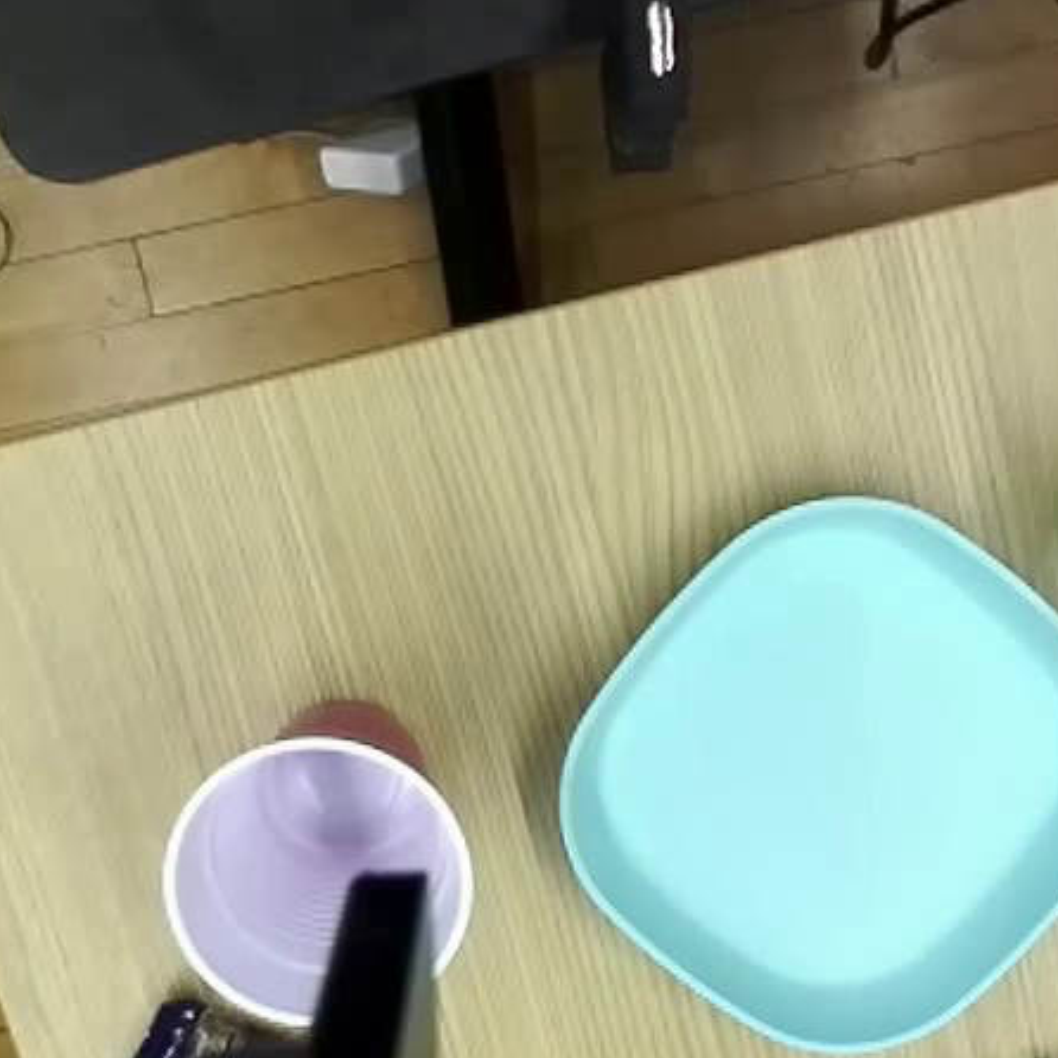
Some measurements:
The magenta cup is the target. Which way does the turquoise square dish seen at column 852, row 769 have to move in the image to reach it, right or left? Left
Is the width of the turquoise square dish seen at column 852, row 769 greater than 41 cm? No
